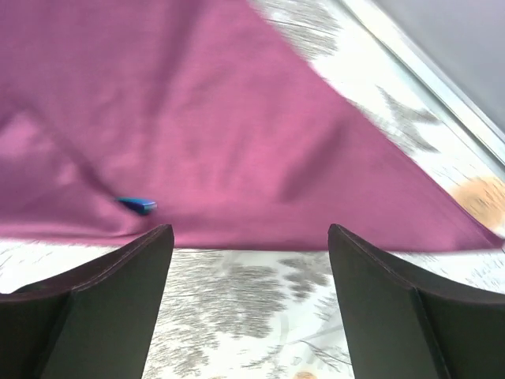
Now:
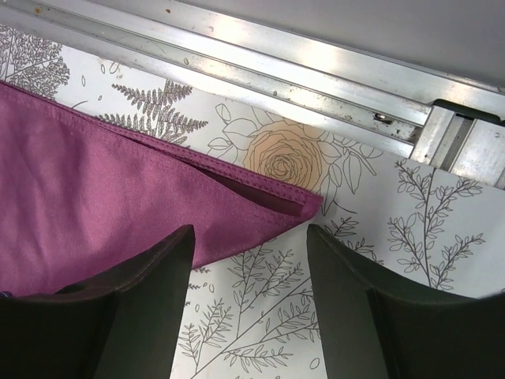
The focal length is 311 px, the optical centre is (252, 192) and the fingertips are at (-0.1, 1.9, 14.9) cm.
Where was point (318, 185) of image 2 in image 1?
[497, 229]
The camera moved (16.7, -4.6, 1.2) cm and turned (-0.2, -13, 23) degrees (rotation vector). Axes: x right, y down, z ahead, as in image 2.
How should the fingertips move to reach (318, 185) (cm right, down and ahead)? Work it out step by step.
Match in image 1: (497, 229)
Lens distortion: small
With the camera's turn undone = (497, 229) rotated by (0.2, 13, -23) degrees = (631, 97)
Disparity in x = 631 − 318 = 313 px
Pixels from centre = 631 − 252 = 379 px
Depth = (focal length × move right − pixels from centre × move ahead) ÷ disparity = (311 × 16.7 − 379 × 1.2) ÷ 313 = (5193.7 − 454.8) ÷ 313 = 4738.9 ÷ 313 = 15.1 cm
Right of the camera = (x − centre x) × depth ÷ focal length = (318 − 252) × 15.1 ÷ 311 = 3.2 cm
Down from the camera = (y − centre y) × depth ÷ focal length = (185 − 192) × 15.1 ÷ 311 = -0.3 cm
Offset = (right, down, depth) − fingertips = (3.2, -0.3, 15.1) − (-0.1, 1.9, 14.9) = (3.3, -2.2, 0.2) cm
Between the fingers? no
